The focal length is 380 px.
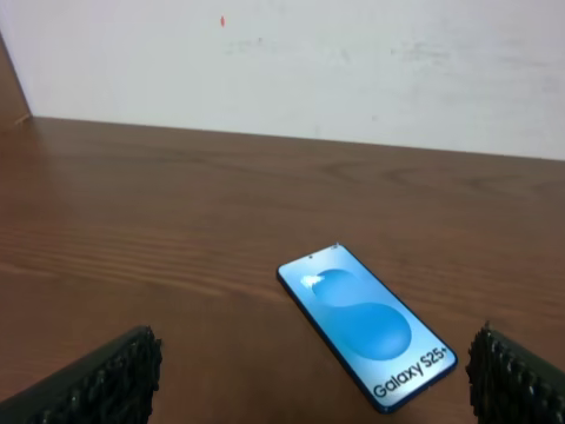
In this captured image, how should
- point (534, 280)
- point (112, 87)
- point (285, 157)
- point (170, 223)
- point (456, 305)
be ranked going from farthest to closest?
1. point (112, 87)
2. point (285, 157)
3. point (170, 223)
4. point (534, 280)
5. point (456, 305)

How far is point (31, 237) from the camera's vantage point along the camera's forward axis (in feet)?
1.313

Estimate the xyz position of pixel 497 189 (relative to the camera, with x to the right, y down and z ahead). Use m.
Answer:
(0.284, -0.030, 0.479)

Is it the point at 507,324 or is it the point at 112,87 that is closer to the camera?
the point at 507,324

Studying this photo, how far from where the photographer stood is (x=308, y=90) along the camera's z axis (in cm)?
56.7

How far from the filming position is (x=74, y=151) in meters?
0.568

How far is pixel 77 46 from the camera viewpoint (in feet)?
1.967

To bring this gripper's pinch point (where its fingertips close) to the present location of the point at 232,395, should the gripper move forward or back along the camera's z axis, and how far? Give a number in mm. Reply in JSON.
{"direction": "forward", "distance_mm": 161}

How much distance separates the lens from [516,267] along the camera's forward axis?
0.353 m

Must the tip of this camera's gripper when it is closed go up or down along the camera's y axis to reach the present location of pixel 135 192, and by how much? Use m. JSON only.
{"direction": "up", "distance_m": 0.057}

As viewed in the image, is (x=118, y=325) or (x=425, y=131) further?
(x=425, y=131)

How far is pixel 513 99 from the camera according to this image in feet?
1.695

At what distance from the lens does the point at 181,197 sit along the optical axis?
46.4cm

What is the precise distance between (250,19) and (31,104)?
15.73 inches

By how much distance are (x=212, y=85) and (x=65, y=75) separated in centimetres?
23.6

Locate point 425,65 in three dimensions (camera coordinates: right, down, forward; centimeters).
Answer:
(20.0, -20.5, 51.6)

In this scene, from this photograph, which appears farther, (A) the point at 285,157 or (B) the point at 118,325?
(A) the point at 285,157

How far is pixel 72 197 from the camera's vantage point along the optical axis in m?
0.464

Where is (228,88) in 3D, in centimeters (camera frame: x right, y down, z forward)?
(-8.0, -18.7, 59.0)

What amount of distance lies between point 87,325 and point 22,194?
0.807ft

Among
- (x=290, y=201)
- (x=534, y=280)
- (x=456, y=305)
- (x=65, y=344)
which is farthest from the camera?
(x=290, y=201)

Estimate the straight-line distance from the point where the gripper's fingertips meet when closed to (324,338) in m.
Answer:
0.204

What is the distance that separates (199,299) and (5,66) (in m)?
0.545

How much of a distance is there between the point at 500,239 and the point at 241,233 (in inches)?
10.90

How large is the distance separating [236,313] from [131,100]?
45.6cm

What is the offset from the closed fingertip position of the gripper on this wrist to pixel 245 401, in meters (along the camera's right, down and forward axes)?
(-0.032, 0.090, 0.158)

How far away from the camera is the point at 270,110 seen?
1.950ft
